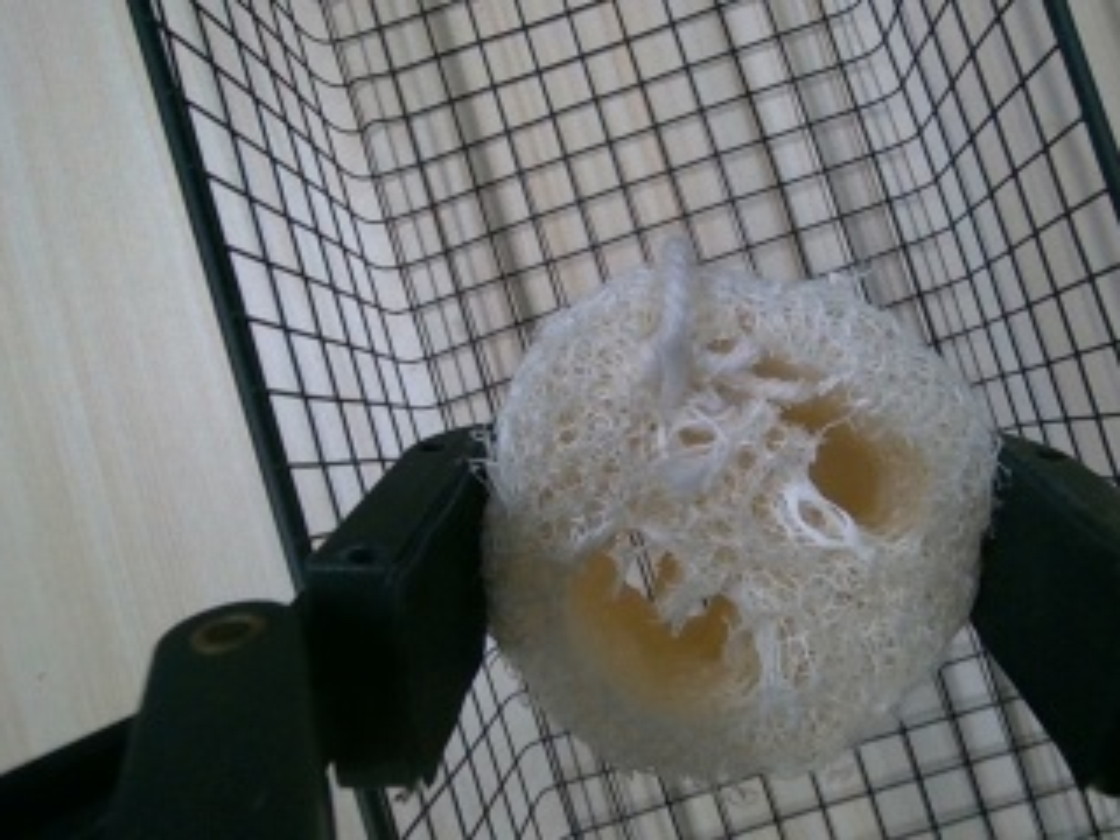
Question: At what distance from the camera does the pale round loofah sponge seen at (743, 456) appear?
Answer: 73 millimetres

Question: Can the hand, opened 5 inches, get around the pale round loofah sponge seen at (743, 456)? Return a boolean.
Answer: true

